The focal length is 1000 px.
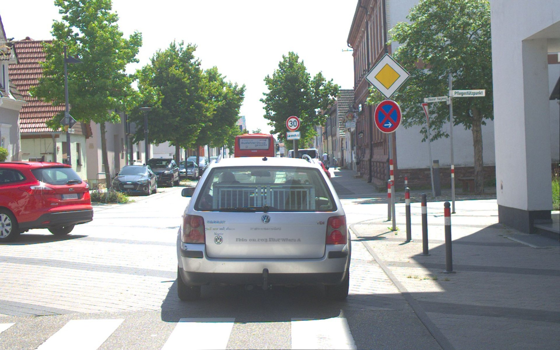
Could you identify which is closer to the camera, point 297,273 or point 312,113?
point 297,273

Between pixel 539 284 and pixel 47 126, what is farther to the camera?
pixel 47 126

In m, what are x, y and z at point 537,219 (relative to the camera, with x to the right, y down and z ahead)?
(4.28, 0.79, 16.51)

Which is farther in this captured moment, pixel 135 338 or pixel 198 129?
pixel 198 129

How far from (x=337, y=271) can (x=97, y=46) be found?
33.7 m

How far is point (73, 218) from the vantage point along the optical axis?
59.1 feet

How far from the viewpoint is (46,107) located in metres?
47.6

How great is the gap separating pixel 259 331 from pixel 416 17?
32.7m

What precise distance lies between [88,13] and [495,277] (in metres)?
31.2

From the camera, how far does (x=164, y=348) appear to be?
780cm

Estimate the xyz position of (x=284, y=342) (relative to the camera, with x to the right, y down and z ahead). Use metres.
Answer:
(0.05, 1.38, 8.09)

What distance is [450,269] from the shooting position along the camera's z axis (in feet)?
40.4

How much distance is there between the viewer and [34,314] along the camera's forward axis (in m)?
9.60

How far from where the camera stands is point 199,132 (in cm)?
6483

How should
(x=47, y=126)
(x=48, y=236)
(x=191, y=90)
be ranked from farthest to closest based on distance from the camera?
(x=191, y=90) → (x=47, y=126) → (x=48, y=236)

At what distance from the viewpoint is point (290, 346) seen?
25.9ft

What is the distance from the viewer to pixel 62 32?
4112 centimetres

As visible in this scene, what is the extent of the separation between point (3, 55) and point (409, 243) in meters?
25.3

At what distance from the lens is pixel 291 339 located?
8245mm

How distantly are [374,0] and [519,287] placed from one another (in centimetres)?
4227

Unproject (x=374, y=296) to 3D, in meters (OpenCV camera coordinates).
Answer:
(1.02, 1.31, 10.59)

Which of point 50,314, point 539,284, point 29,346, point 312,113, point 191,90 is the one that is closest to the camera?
point 29,346

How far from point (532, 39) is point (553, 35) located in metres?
0.65
